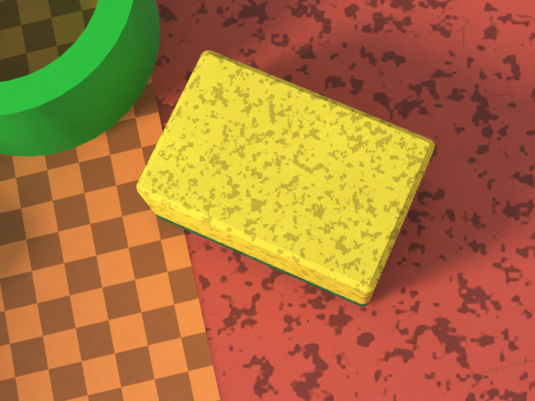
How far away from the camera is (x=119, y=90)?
341 millimetres

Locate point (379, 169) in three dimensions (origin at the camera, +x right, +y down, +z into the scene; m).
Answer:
(0.037, -0.010, 0.307)

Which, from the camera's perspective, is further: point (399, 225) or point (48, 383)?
point (48, 383)

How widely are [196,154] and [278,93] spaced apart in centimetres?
3.5

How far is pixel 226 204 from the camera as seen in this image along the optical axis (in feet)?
1.007

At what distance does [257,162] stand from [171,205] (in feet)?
0.106

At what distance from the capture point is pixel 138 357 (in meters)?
0.337

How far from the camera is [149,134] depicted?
358mm

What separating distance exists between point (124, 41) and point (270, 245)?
0.089m

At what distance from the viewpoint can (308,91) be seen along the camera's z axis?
31.6cm

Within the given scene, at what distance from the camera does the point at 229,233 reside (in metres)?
0.307

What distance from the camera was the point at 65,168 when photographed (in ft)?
1.169

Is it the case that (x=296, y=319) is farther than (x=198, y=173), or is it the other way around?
(x=296, y=319)

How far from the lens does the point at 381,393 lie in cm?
33.0

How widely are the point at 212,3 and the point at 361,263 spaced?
133mm

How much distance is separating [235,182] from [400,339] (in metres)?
0.086

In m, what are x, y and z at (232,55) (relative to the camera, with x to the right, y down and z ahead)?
(-0.014, -0.057, 0.364)

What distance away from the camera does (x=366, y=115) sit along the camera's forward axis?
0.312m

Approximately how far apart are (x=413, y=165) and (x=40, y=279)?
14.6 centimetres

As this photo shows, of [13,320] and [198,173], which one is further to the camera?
[13,320]

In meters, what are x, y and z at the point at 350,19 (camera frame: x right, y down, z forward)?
(0.033, -0.072, 0.364)
